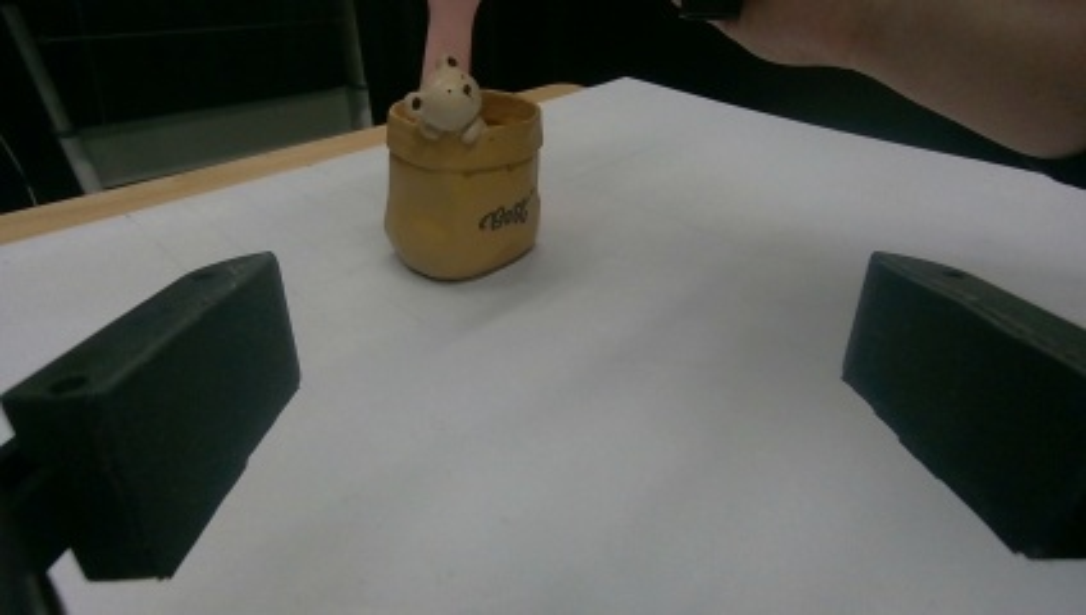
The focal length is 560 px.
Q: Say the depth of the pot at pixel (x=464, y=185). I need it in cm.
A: The depth is 26.2 cm.
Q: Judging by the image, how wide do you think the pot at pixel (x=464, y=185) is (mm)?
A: I'd put it at 74 mm.
